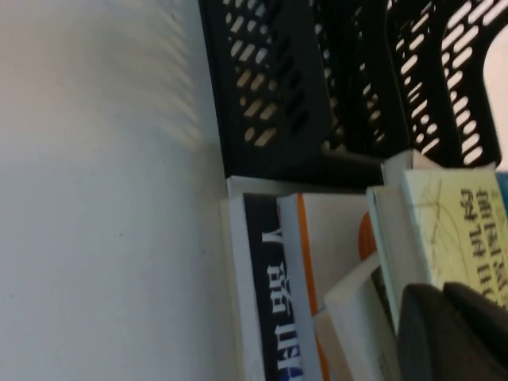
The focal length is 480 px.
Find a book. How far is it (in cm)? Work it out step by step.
Location: (267, 339)
Endpoints: (231, 293), (289, 285)
Size in the image = sqrt((289 - 231)^2 + (293 - 285)^2) = 59 px
Actual size ≈ 3.5 cm
Depth = focal length * actual size / size in the image = 480 * 3.5 / 59 = 28.5 cm
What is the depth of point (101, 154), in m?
0.305
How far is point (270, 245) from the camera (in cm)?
28.2
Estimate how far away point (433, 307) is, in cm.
9.6
